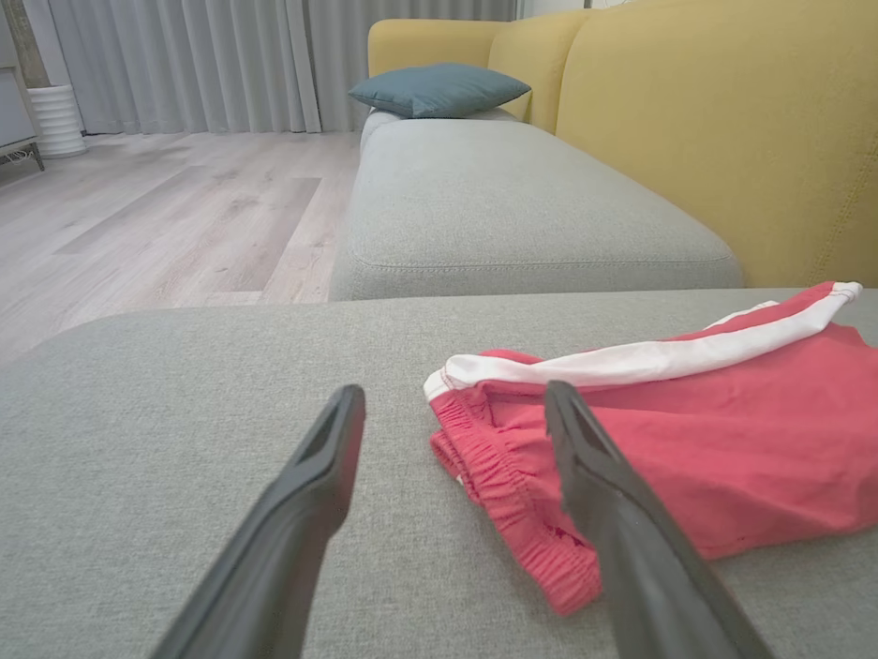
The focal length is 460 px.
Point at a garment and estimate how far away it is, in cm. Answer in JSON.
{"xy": [787, 427], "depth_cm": 20.2}
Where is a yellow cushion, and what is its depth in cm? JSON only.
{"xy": [529, 50], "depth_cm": 164.9}
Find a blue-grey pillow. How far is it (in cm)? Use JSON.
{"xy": [446, 90], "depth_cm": 146.3}
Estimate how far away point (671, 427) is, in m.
0.209
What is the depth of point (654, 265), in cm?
58.0
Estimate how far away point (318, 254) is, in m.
1.418
